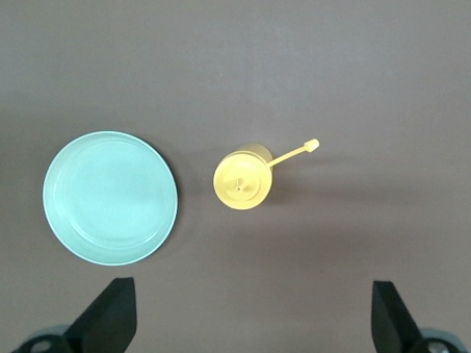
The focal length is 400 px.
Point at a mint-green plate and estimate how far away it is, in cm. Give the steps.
Position in the image: (109, 186)
Edges: (62, 150), (158, 246)
Size in the image = sqrt((158 - 62)^2 + (246 - 150)^2) = 136 px
Real size: about 19.8 cm
Depth = focal length * real size / size in the image = 400 * 19.8 / 136 = 58.2 cm
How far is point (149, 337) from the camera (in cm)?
62.5
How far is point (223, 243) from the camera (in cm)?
61.0
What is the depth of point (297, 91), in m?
0.588
